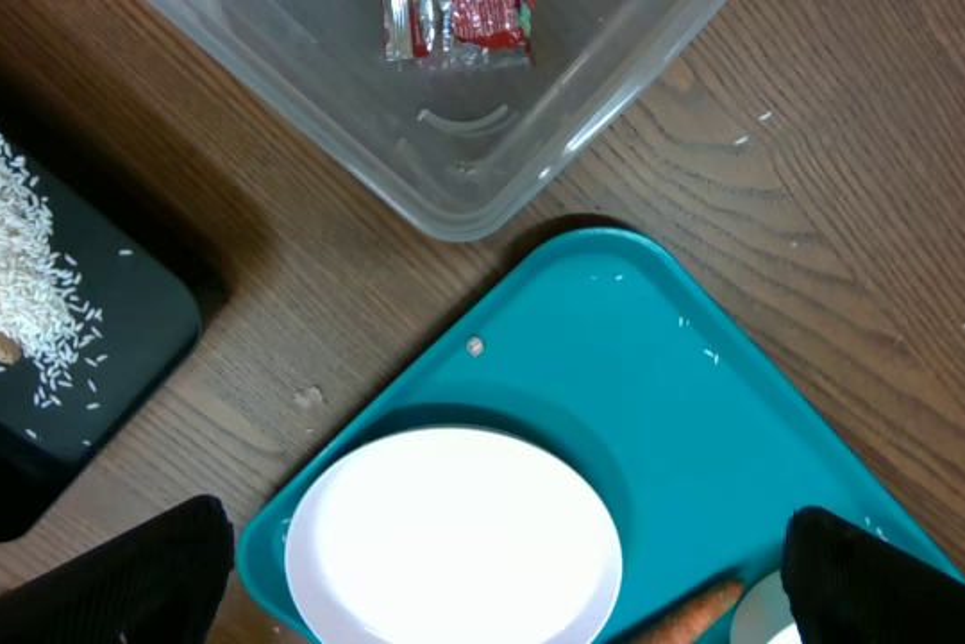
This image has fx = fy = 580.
**If a hook dragged the carrot at pixel 692,618 horizontally until it reached the nearer side edge of the picture, would it move left or right?**
right

**Of left or right, which half of the picture lacks the part of the black tray at pixel 4,471?**
right

**To set a cup down right next to the black tray at pixel 4,471, which side of the image should it go on, right or left?**
left

